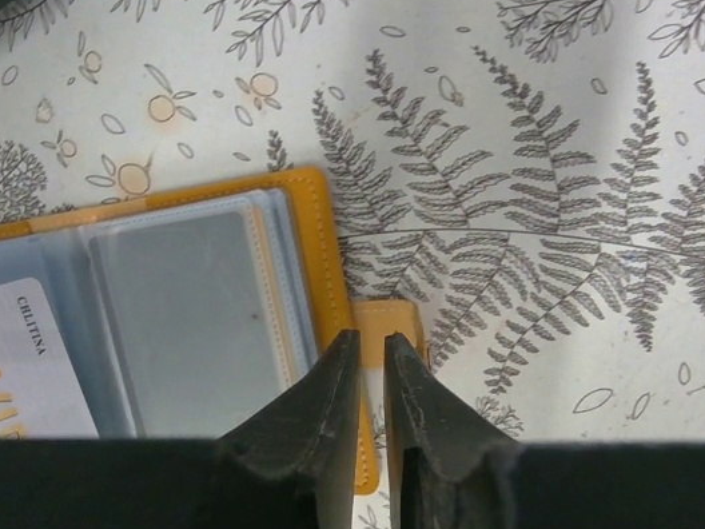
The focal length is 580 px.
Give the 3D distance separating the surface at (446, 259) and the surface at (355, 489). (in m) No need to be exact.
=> As the crow flies, the surface at (446, 259) to the surface at (355, 489) is 0.08 meters.
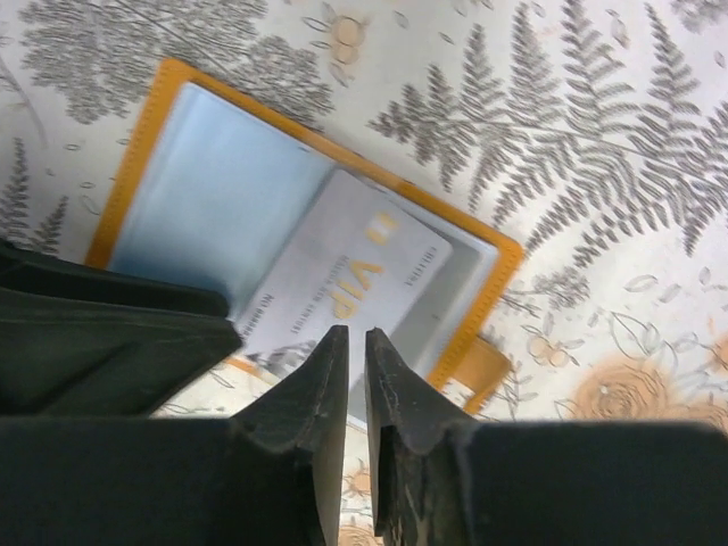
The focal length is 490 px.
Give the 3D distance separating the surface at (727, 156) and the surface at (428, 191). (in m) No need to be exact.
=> As the crow flies, the surface at (727, 156) to the surface at (428, 191) is 0.12 meters.
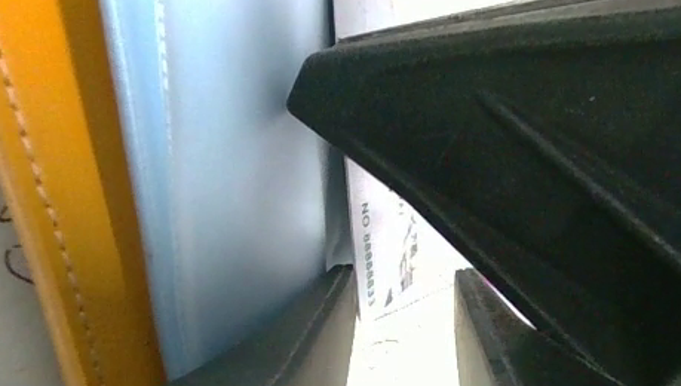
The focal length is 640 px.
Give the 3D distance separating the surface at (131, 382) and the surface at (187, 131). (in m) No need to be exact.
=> As the crow flies, the surface at (131, 382) to the surface at (187, 131) is 0.04 meters.
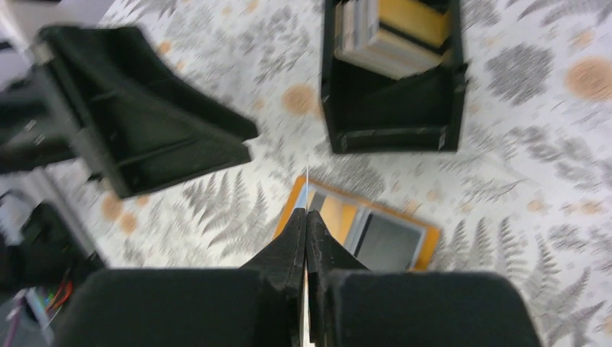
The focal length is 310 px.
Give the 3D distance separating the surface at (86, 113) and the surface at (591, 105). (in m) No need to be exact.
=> As the crow flies, the surface at (86, 113) to the surface at (591, 105) is 0.40 meters.
